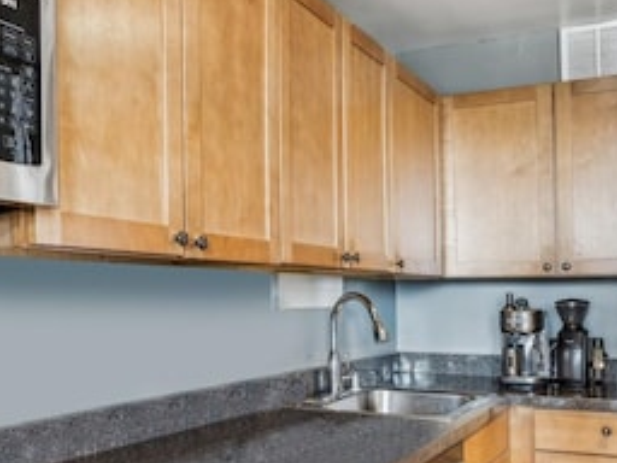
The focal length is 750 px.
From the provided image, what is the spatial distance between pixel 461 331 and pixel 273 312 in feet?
4.03

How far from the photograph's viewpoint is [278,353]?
246 cm

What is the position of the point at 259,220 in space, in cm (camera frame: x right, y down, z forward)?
(-12, -2, 178)

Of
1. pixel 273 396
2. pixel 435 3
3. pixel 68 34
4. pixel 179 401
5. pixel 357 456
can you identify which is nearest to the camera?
pixel 68 34

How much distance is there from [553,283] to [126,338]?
2.07 metres

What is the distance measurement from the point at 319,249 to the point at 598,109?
4.81 ft

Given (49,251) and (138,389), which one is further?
(138,389)

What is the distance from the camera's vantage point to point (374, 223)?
96.6 inches

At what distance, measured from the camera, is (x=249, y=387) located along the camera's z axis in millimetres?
2246

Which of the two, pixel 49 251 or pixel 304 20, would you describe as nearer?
pixel 49 251

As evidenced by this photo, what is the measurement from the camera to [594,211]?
9.57ft

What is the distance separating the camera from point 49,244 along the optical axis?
1204mm

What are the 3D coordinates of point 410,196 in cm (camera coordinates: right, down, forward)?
(37, -12, 278)

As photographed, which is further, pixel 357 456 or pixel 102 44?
pixel 357 456

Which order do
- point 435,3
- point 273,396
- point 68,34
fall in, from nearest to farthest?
point 68,34
point 273,396
point 435,3

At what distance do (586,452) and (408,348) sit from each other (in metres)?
1.03

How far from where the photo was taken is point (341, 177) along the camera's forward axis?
87.1 inches

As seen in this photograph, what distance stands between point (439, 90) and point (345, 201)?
1.45 m

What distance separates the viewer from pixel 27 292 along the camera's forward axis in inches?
60.6

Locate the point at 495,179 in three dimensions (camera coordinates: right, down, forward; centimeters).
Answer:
(74, -20, 308)

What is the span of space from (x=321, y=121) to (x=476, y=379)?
5.26 feet

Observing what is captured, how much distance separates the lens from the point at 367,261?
2.37 m

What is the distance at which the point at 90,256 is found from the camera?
1429 millimetres
